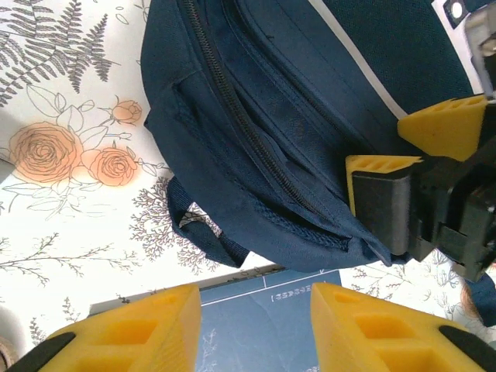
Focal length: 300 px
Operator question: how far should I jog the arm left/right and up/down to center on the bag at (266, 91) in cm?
0.7 centimetres to the right, 4.5 centimetres up

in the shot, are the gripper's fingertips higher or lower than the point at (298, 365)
higher

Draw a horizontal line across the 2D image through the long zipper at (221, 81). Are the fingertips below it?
yes

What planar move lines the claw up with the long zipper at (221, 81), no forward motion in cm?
1.7 centimetres to the left, 5.3 centimetres up

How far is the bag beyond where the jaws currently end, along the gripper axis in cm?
11.7 centimetres

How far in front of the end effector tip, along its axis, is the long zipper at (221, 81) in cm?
8.7 centimetres

